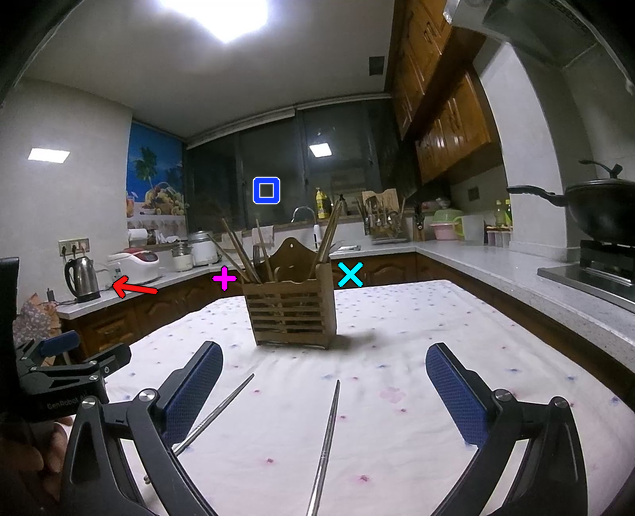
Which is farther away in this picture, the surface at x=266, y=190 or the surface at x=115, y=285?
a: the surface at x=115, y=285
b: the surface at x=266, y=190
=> b: the surface at x=266, y=190
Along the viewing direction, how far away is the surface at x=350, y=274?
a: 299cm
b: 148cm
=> b: 148cm
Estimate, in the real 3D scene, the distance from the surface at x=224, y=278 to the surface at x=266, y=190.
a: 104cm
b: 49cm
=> a: 104cm
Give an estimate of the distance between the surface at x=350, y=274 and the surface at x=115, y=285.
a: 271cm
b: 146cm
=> b: 146cm
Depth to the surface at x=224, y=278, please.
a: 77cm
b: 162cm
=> b: 162cm
